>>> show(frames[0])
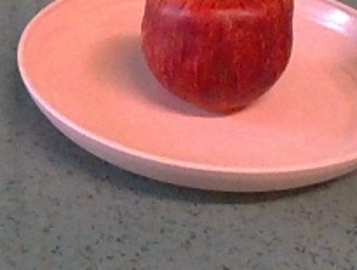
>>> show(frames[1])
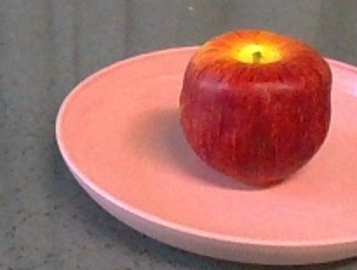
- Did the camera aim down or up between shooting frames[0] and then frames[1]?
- up
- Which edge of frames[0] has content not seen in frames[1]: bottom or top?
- bottom
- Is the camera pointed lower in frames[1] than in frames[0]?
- no
